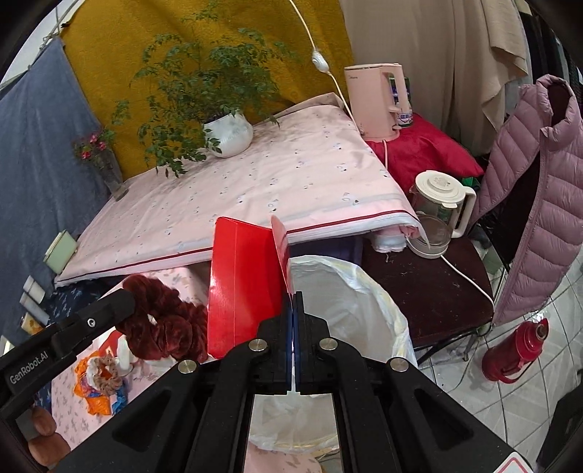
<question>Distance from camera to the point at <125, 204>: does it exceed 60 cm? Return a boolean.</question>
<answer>True</answer>
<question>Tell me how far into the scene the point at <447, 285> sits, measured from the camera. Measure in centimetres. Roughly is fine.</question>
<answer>~49 cm</answer>
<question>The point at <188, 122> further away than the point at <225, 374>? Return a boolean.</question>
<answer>True</answer>
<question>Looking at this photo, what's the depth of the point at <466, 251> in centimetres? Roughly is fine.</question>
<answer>~53 cm</answer>
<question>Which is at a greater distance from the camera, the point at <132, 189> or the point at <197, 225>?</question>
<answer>The point at <132, 189></answer>
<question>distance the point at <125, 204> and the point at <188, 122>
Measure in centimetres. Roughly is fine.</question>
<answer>~48 cm</answer>
